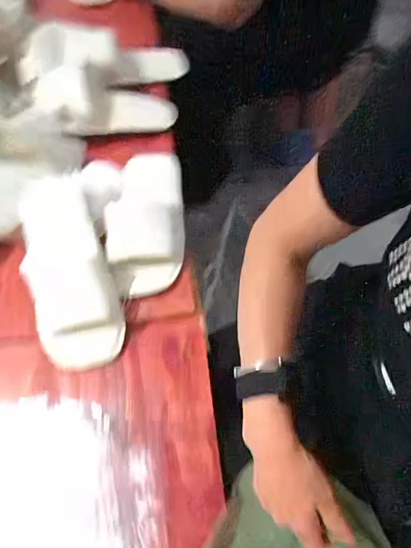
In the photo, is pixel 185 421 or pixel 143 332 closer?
pixel 185 421

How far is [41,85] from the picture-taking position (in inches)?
26.98

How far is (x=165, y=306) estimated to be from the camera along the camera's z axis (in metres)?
0.546

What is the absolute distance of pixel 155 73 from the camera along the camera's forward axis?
2.492 ft

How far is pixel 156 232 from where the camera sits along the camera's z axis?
56.7 cm

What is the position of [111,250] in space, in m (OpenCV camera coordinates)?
(-0.128, -0.025, 0.544)

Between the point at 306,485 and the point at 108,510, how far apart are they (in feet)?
0.844

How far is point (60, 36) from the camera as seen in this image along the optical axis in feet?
2.351

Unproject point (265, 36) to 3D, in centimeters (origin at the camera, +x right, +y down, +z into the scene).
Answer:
(13.3, -49.1, 88.2)

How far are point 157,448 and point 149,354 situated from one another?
0.124 metres

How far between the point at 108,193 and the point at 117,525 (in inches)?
17.48

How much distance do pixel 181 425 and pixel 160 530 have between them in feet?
0.394

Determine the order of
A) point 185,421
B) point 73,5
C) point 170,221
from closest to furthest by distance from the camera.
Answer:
1. point 185,421
2. point 170,221
3. point 73,5

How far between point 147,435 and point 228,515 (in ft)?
0.466

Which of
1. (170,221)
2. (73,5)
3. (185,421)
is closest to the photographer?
(185,421)

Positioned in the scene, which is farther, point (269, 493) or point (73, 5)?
point (73, 5)

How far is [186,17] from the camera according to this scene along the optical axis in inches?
33.94

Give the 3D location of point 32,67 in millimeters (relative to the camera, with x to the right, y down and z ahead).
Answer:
(-292, -340, 730)

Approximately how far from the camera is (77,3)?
88.3cm

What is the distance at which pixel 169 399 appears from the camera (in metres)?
0.483

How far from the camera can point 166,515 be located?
0.410 m

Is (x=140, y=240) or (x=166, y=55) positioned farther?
(x=166, y=55)

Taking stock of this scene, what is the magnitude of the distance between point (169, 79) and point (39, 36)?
21.8 cm
